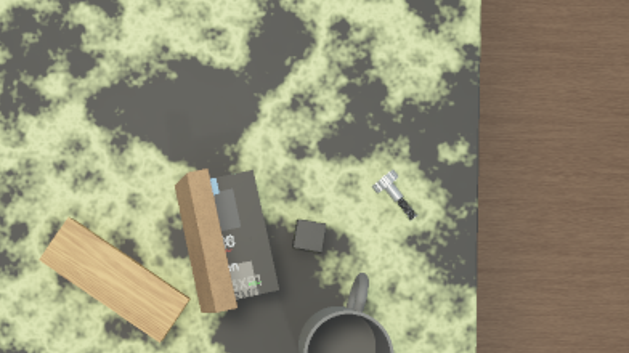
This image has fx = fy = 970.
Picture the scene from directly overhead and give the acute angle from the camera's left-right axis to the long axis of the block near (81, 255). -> 34 deg
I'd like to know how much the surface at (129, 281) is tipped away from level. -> 0 deg
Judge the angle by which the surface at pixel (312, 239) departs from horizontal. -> 0 deg
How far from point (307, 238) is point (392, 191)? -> 9.9 cm
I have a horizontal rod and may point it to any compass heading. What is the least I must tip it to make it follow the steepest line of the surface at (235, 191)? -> 0 deg
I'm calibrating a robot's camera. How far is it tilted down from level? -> 83 deg
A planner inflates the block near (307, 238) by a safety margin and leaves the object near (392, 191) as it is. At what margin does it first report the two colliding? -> 6.0 cm
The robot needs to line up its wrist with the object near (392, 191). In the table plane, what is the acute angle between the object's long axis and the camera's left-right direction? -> 51 deg
